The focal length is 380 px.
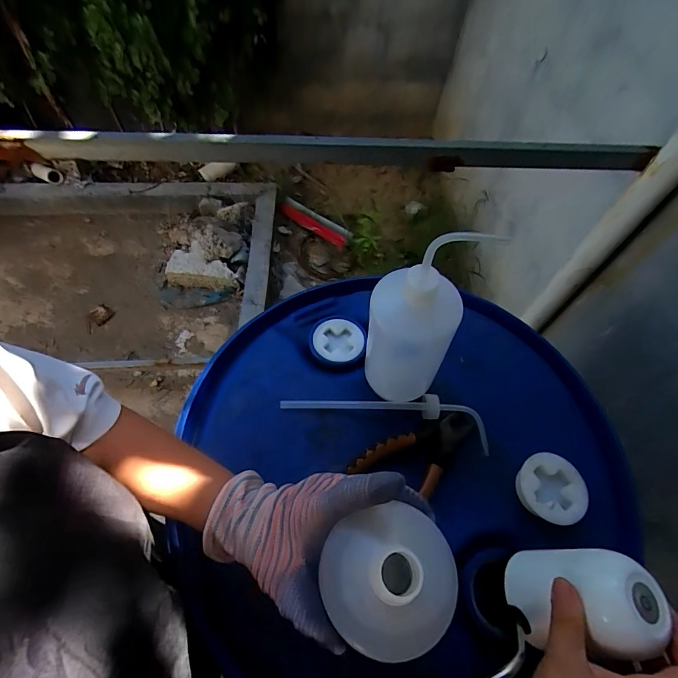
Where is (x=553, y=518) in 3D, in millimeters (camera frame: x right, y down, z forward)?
(231, 193, 411)

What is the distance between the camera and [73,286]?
1.900 metres

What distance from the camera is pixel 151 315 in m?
1.804

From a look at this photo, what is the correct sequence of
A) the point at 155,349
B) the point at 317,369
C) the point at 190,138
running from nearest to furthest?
the point at 317,369, the point at 190,138, the point at 155,349

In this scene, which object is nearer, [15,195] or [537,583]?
[537,583]

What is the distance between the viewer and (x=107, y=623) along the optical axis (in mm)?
206

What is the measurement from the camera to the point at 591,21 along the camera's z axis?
1120 millimetres

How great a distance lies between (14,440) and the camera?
0.219m

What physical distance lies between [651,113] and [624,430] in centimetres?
76.8

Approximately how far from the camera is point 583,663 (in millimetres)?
260

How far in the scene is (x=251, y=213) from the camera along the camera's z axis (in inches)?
80.11

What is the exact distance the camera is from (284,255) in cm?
195.4

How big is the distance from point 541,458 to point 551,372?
174 millimetres

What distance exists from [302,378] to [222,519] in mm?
230

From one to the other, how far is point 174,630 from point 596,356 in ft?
3.858

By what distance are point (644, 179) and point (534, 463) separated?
79.2 centimetres

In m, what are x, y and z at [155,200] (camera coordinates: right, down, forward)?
(-0.996, -0.754, 2.075)

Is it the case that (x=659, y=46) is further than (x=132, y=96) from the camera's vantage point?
No

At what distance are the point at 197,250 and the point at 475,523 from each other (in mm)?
1850

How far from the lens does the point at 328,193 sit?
7.754 feet

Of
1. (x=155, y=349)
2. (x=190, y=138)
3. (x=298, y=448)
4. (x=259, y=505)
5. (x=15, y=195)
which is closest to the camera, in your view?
(x=259, y=505)

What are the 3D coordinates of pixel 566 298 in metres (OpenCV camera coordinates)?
(0.699, -0.126, 1.171)
